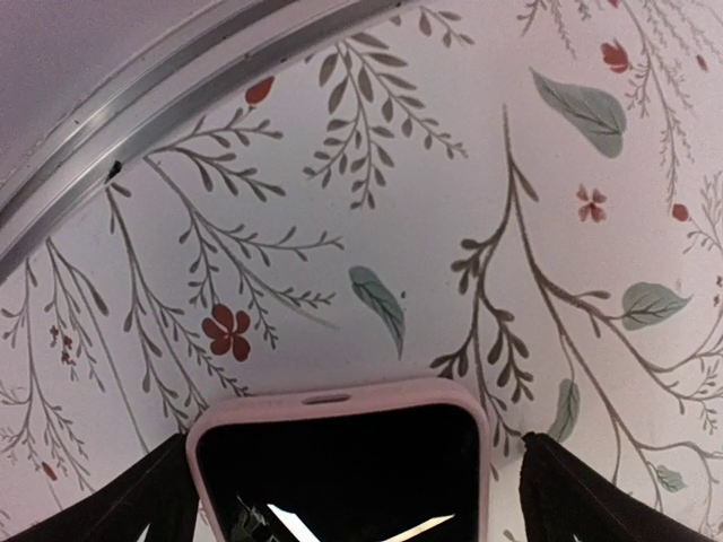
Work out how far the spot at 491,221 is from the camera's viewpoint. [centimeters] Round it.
About 9 centimeters.
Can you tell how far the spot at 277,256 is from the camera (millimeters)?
About 92 millimeters.
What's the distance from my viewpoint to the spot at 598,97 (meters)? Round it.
0.09 meters, roughly.
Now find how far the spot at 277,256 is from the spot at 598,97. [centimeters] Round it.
Around 10 centimeters.
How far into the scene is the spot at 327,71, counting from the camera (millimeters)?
Roughly 88 millimeters from the viewpoint.
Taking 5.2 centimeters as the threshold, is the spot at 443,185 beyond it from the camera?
yes
